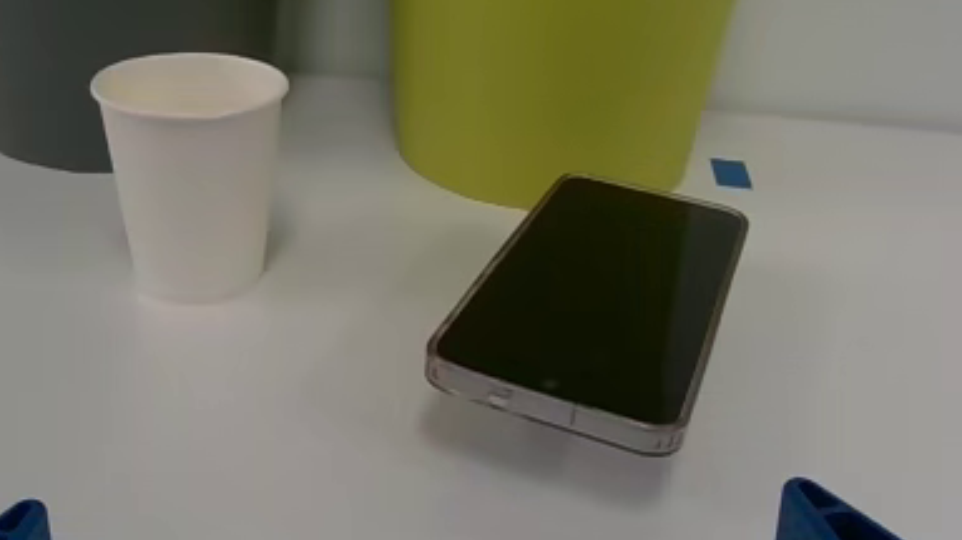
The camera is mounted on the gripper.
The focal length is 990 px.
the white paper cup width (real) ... 5.7 cm
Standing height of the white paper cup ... 8.4 cm
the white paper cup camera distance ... 34.4 cm
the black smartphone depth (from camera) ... 32.2 cm
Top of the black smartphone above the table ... 4.0 cm
